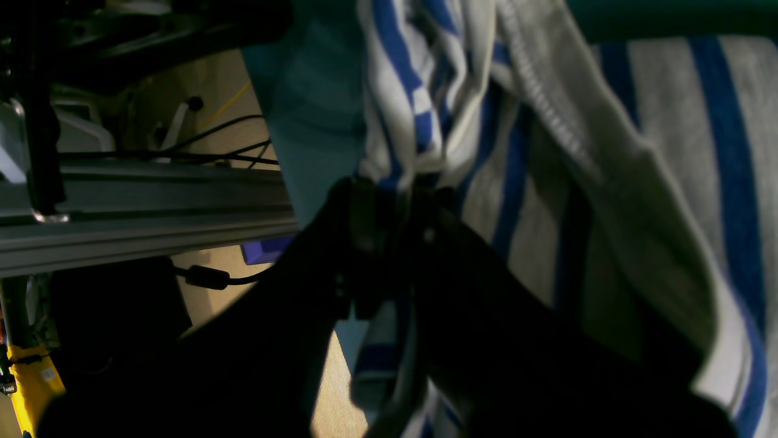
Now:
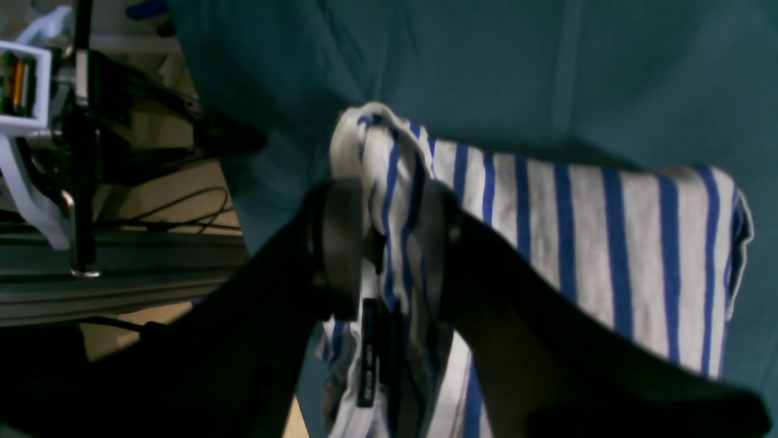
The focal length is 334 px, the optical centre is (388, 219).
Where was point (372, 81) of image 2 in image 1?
out of view
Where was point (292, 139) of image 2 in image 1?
[337, 29]
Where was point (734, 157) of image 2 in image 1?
out of view
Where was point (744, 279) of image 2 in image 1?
out of view
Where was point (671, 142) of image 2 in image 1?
out of view
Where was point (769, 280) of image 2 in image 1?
out of view
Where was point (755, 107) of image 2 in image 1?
out of view
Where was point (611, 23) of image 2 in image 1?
out of view
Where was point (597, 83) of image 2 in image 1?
out of view
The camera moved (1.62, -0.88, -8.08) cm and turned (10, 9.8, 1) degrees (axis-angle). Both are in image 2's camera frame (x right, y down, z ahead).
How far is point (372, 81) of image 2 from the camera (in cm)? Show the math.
In image 1: out of view, so can't triangulate
Estimated depth ≈ 26.4 cm
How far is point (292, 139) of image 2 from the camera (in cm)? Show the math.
In image 1: (337, 29)
Lens distortion: small
Corrected for the turn = (337, 29) rotated by (-10, -9.8, -1) degrees = (280, 95)
Disparity in y = 95 − 139 = -44 px
Pixels from centre = 95 − 219 = -124 px
Depth = (focal length × move down − pixels from centre × move ahead) / disparity = (334 × (-0.88) − (-124) × (-8.08)) / (-44) = (-293.92 − 1001.92) / (-44) = -1295.84 / (-44) = 29.5 cm
